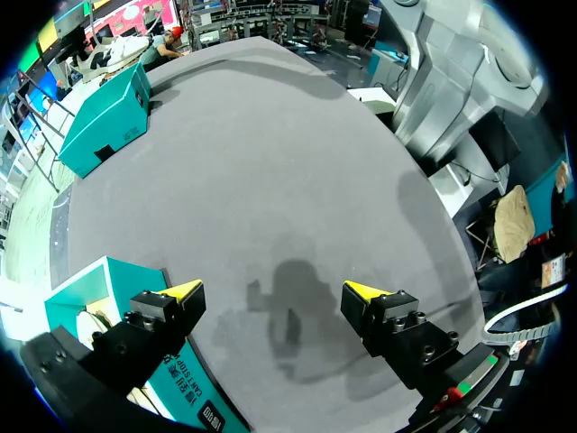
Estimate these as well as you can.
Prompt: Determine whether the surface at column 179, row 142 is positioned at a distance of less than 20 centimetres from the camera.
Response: No.

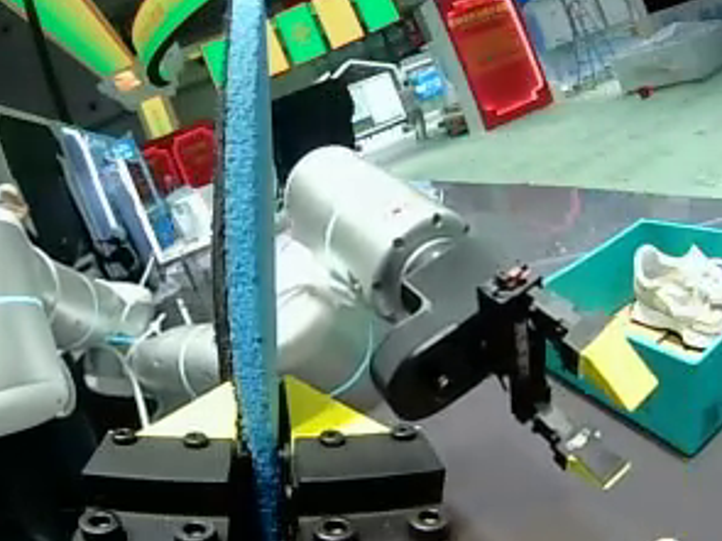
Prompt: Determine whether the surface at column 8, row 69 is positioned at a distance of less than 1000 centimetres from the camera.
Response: Yes.

